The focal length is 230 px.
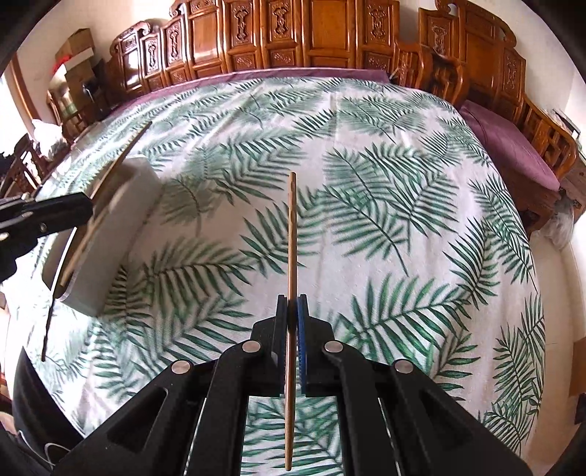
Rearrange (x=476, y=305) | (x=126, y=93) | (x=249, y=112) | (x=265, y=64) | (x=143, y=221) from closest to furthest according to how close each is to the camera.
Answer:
1. (x=476, y=305)
2. (x=143, y=221)
3. (x=249, y=112)
4. (x=265, y=64)
5. (x=126, y=93)

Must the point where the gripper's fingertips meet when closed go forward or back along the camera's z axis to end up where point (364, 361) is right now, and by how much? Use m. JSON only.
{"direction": "back", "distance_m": 0.059}

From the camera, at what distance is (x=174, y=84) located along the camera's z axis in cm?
105.0

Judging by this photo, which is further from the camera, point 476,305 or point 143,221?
point 143,221

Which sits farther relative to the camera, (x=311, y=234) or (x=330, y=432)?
(x=311, y=234)

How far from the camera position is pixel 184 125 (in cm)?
37.4

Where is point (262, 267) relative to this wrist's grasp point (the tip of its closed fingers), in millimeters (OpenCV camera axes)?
(-26, -18, 67)

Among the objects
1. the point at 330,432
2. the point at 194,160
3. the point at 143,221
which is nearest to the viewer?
the point at 330,432

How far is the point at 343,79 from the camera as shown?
1.434 ft

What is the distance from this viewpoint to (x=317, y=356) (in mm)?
77

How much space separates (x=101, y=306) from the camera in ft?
0.591

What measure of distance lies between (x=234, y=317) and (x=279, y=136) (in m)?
0.259

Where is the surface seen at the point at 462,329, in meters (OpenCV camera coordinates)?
(0.150, 0.073, 0.147)

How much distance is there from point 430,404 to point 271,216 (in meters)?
0.205

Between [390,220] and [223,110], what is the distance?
38.4cm

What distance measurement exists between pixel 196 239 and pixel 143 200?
0.329ft

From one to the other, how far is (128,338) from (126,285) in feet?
0.201

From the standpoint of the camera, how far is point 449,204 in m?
0.218

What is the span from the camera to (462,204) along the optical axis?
217 millimetres

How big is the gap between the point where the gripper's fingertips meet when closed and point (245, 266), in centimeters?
8.4

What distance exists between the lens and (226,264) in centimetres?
20.1

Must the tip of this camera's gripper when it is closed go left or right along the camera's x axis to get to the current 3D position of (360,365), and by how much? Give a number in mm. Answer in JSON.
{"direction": "right", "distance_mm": 23}

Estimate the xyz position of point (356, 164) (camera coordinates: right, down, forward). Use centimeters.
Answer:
(8.0, -10.2, 25.9)

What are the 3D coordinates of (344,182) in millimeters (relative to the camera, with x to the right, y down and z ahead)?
(60, -73, 243)

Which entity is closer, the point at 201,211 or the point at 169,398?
the point at 169,398

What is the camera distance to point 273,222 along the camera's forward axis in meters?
0.221

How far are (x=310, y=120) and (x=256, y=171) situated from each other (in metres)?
0.150
